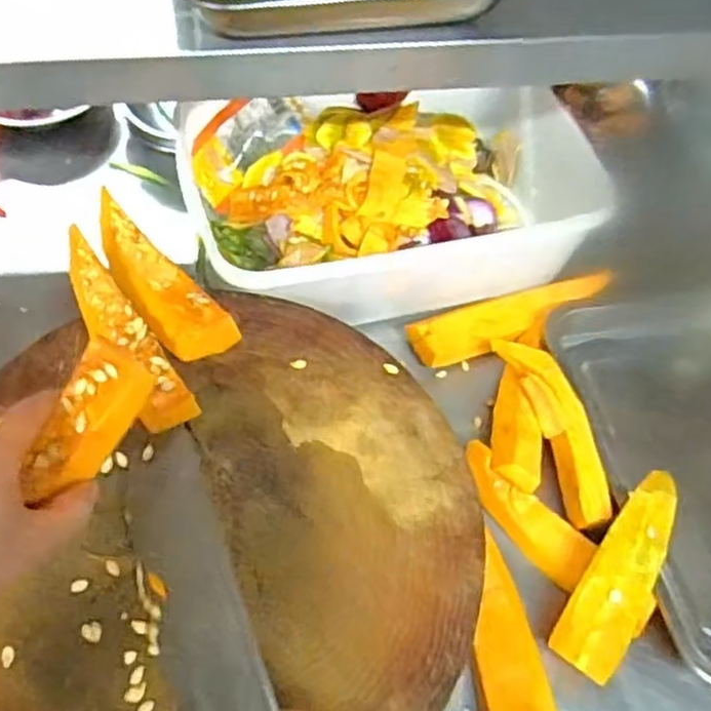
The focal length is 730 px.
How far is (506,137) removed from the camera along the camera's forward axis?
0.863 meters

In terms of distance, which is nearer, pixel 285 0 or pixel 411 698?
pixel 411 698

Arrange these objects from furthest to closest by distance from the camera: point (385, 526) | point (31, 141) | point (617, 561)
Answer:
point (31, 141), point (617, 561), point (385, 526)

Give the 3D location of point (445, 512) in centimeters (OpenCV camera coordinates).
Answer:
(6.2, 11.4, 52.7)

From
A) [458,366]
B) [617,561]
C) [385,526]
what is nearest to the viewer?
[385,526]

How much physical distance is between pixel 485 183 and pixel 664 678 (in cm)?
52.0

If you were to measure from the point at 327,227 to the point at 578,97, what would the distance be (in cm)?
40.3

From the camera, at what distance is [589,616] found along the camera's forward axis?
561 millimetres

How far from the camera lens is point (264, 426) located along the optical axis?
1.807 ft

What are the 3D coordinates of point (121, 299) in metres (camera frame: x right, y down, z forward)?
(-0.189, -0.044, 0.566)

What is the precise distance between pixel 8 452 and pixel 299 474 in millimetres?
230

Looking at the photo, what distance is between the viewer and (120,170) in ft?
2.804

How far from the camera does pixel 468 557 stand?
1.689 ft

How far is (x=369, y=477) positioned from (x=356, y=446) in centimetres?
2.6

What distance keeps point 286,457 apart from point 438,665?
178 millimetres

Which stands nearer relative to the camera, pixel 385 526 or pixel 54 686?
pixel 54 686

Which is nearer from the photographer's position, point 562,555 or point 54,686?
point 54,686

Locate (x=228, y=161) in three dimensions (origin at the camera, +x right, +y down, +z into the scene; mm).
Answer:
(-136, -200, 758)

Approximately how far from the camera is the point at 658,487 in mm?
601

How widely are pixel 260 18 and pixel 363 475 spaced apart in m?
0.343

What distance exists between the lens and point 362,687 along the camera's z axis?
45.7 cm

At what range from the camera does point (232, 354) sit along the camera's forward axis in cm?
57.8

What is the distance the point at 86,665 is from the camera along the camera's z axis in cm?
44.1
